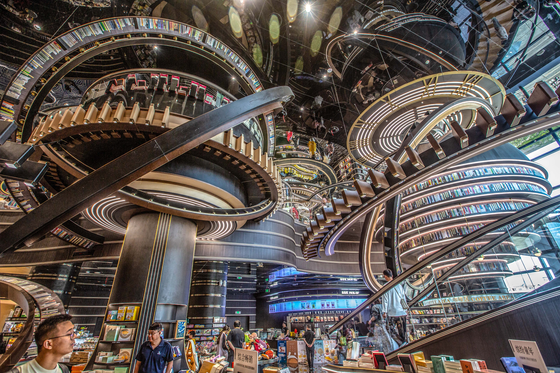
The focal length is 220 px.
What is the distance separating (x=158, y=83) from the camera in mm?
6008

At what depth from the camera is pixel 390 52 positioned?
1051cm

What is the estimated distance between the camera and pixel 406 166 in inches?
188

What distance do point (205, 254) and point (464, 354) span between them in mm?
9029

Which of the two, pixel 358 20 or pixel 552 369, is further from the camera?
pixel 358 20

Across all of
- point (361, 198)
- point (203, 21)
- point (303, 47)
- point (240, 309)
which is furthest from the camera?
point (240, 309)

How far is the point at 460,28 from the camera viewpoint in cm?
1046

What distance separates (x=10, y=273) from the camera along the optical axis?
40.5 feet

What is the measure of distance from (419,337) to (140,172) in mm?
5678

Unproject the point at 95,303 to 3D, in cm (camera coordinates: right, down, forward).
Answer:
(-1008, 643, 1208)

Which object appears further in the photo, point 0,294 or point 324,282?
point 324,282

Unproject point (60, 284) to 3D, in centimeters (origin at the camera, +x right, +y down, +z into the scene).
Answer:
(-1083, 484, 1090)

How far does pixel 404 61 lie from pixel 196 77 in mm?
10086

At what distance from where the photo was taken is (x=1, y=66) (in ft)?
27.4

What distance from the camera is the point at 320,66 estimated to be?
12492 millimetres

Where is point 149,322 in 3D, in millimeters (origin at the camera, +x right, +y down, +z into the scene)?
(-3369, 3512, 5707)

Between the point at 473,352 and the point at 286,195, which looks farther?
the point at 286,195

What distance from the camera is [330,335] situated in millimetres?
8648

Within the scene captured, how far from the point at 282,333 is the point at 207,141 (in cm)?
1375

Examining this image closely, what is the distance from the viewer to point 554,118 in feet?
11.8

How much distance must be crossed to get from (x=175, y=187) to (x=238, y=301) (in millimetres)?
14125

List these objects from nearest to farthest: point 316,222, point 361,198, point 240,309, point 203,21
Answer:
point 361,198 → point 316,222 → point 203,21 → point 240,309

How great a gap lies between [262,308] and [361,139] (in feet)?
62.7
